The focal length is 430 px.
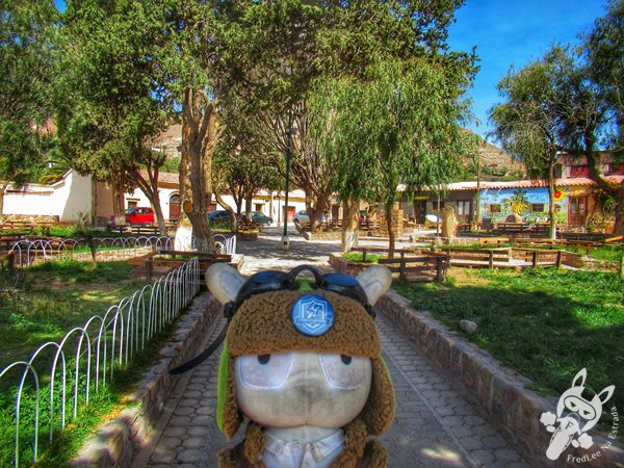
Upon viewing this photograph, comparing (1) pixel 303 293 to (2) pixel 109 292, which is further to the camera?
(2) pixel 109 292

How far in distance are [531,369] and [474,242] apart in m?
16.5

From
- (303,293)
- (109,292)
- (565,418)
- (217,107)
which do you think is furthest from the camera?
(217,107)

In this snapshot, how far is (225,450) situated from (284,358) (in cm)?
67

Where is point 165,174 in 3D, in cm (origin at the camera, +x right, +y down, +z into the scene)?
(-1451, -594, 4303)

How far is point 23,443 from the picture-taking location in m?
2.74

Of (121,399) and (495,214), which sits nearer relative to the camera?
(121,399)

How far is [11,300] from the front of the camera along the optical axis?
22.7ft

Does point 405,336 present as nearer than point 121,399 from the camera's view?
No

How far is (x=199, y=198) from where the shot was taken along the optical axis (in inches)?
475

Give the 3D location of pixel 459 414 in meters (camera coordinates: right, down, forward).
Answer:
(1.38, 1.69, 4.05)

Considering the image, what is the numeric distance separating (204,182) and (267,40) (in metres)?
4.42

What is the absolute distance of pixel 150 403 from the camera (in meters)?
3.58

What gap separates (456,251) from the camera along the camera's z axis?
1328 centimetres

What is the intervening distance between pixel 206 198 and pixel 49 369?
352 inches

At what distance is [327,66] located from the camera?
13.0 meters

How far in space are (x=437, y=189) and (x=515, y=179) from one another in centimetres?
4804

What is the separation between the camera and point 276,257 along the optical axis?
1688 cm

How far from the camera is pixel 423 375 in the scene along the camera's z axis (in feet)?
16.4

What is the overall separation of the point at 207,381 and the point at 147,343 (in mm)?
777

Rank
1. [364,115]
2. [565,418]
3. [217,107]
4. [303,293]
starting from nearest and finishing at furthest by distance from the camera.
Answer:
[303,293] < [565,418] < [364,115] < [217,107]

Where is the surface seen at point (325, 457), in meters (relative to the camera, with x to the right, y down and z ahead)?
(0.06, 1.05, 2.03)

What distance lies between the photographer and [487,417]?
393 centimetres
